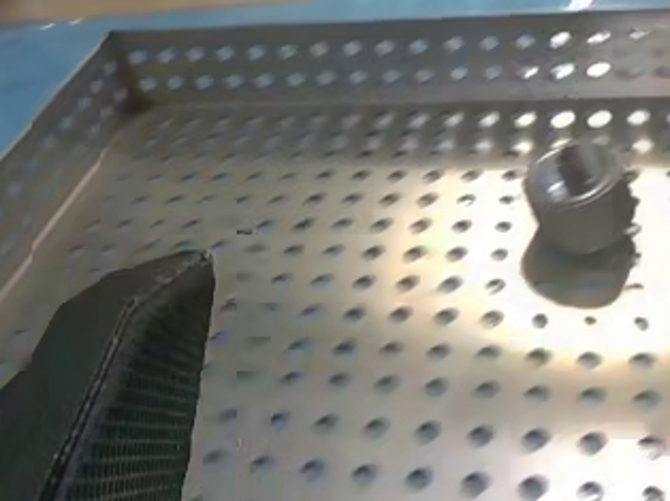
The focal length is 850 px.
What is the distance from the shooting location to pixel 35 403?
0.227ft

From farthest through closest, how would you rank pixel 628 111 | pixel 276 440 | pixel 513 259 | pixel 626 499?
pixel 628 111 → pixel 513 259 → pixel 276 440 → pixel 626 499

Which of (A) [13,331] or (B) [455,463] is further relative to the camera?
(A) [13,331]

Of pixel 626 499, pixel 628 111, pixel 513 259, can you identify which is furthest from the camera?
pixel 628 111

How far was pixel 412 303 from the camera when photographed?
0.885 ft

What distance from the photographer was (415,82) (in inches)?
13.88

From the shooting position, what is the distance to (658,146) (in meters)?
0.304

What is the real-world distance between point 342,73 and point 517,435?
190 mm

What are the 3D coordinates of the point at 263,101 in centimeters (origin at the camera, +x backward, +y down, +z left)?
(-37.6, -6.7, 3.1)

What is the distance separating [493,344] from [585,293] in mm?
35

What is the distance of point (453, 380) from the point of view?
243 mm

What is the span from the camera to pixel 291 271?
292mm

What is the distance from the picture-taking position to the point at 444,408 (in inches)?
9.31

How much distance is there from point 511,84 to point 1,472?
0.306 meters

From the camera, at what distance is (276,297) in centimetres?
28.3

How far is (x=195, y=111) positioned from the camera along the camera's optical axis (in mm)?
382

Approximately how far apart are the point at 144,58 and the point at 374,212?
0.469 feet

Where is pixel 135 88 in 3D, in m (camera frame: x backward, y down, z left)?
(-0.388, -0.075, 0.092)

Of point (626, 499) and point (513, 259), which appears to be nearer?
point (626, 499)

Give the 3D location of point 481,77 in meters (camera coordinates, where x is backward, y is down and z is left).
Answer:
(-0.343, -0.072, -0.061)

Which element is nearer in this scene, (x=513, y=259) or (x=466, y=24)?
(x=513, y=259)

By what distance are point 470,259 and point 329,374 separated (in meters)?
0.064

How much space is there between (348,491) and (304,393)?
37 millimetres
